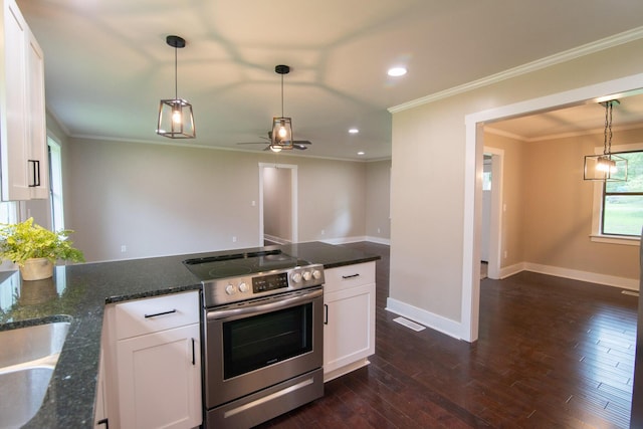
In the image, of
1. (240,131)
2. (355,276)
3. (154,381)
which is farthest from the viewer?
(240,131)

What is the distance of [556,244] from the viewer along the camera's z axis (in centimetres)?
521

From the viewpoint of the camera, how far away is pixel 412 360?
264 centimetres

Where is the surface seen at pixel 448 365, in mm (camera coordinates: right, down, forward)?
(1068, 1266, 2562)

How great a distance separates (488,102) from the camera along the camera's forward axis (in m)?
2.74

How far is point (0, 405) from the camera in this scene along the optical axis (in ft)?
3.33

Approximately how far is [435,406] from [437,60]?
8.24 ft

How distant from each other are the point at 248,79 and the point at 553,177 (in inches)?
206

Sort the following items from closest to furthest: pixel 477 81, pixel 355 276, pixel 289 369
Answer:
pixel 289 369, pixel 355 276, pixel 477 81

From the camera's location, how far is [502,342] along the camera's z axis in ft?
9.66

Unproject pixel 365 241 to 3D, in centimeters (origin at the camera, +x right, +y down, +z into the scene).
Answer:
(130, 80, 905)

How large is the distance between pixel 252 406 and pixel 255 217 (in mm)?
5519

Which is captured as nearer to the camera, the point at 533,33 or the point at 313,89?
the point at 533,33

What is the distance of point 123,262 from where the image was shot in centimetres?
210

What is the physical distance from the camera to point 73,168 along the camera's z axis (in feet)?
17.5

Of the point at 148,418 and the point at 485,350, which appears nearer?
the point at 148,418

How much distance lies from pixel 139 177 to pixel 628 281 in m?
8.31

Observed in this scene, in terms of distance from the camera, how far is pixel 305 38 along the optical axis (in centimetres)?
206

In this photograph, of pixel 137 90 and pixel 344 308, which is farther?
pixel 137 90

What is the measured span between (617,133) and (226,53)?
5625 millimetres

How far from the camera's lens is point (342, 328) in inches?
89.3

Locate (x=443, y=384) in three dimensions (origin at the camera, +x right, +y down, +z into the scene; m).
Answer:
(0.92, 1.28, 2.30)

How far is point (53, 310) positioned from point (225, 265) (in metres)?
0.90
